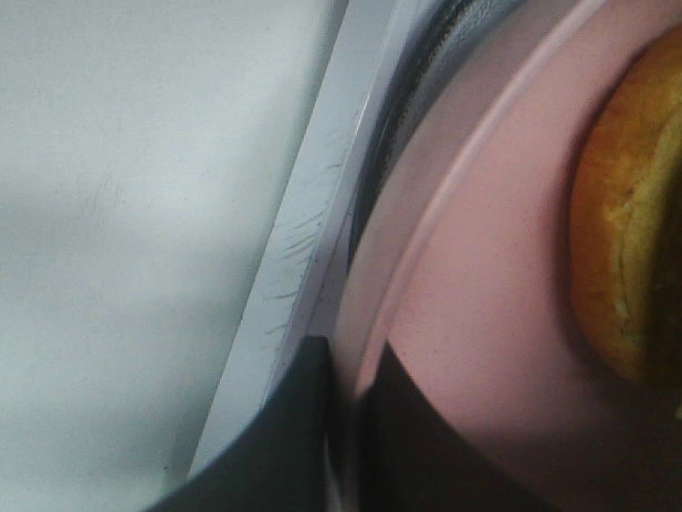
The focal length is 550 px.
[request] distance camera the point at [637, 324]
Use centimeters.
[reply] It's roughly 13.4 centimetres from the lens.
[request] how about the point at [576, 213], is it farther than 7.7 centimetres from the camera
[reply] Yes.
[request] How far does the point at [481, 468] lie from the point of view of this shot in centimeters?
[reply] Approximately 7.3 centimetres.
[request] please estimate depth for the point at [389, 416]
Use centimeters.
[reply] Its depth is about 8.6 centimetres.
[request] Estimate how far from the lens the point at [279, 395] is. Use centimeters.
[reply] 9.1 centimetres, roughly.
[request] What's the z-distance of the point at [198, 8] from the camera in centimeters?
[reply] About 17.8 centimetres.
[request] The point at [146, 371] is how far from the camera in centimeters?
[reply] Estimated at 20.2 centimetres.
